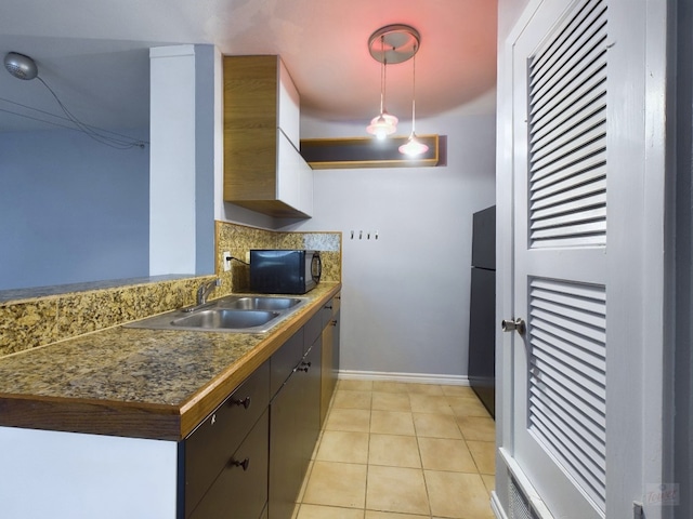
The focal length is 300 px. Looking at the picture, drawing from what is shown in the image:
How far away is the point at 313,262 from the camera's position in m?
2.31

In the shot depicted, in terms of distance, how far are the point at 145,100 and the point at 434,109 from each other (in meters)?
2.38

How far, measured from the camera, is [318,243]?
111 inches

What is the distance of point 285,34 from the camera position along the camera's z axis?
1641mm

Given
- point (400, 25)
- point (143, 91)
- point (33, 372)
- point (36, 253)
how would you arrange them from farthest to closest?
point (36, 253) > point (143, 91) > point (400, 25) > point (33, 372)

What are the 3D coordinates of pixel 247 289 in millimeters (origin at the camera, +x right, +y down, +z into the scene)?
(-721, 217, 2186)

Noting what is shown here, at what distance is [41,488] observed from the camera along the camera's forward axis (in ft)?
1.94

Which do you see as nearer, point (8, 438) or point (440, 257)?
point (8, 438)

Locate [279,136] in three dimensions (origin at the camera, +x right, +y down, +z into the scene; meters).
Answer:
(-0.41, -0.76, 1.86)

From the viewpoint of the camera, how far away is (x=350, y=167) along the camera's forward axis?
2744 millimetres

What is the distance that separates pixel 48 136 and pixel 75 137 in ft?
0.96

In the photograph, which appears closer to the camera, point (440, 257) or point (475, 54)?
point (475, 54)

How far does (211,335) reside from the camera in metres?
0.99

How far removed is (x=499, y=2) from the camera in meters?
1.31

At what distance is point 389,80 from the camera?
2.08 meters

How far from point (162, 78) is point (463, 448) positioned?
2872 millimetres

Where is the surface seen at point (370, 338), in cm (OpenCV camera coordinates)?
(23, 74, 281)

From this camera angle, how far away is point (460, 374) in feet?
8.95

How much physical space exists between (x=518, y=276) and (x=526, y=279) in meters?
0.06

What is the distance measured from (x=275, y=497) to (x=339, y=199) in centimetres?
224

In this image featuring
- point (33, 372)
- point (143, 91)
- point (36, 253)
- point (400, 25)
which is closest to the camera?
point (33, 372)

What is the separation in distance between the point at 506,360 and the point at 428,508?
82 cm

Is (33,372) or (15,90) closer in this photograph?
(33,372)
